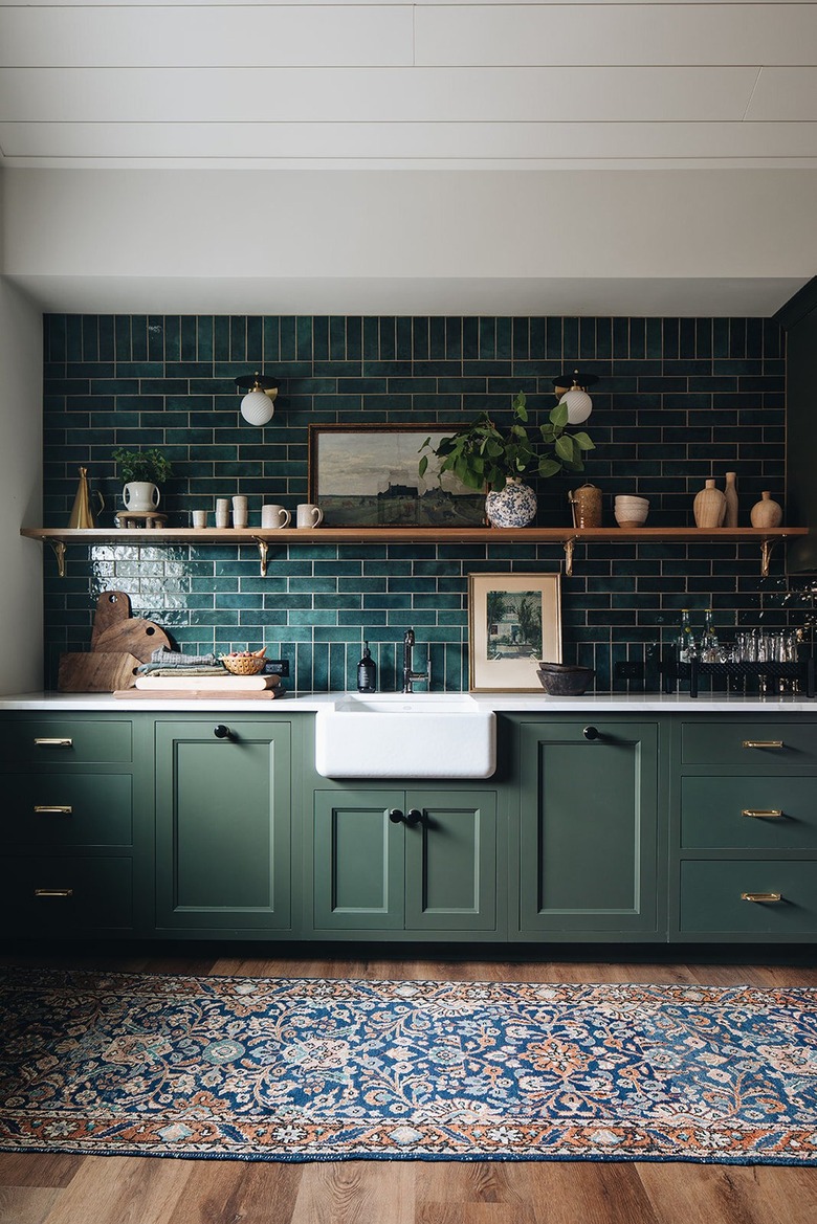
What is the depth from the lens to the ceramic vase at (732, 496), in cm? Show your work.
Opposite edges: (731, 471), (732, 528)
Real size parallel to the image plane ≈ 22.8 cm
Size in pixels = √((732 - 731)² + (528 - 471)²) = 57 px
Focal length ≈ 850 px
Depth = focal length · real size / size in pixels = 850 · 22.8 / 57 = 340.0 cm
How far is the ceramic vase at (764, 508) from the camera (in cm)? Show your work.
Opposite edges: (766, 491), (766, 529)
Real size parallel to the image plane ≈ 15.0 cm
Size in pixels = 529 - 491 = 38 px
Depth = focal length · real size / size in pixels = 850 · 15.0 / 38 = 335.5 cm
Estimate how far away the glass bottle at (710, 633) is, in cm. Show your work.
Opposite edges: (710, 609), (710, 663)
Real size parallel to the image plane ≈ 21.6 cm
Size in pixels = 663 - 609 = 54 px
Depth = focal length · real size / size in pixels = 850 · 21.6 / 54 = 340.0 cm
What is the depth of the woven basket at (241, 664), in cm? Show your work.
Opposite edges: (223, 664), (266, 661)
Real size parallel to the image plane ≈ 16.3 cm
Size in pixels = √((266 - 223)² + (664 - 661)²) = 43 px
Depth = focal length · real size / size in pixels = 850 · 16.3 / 43 = 322.2 cm
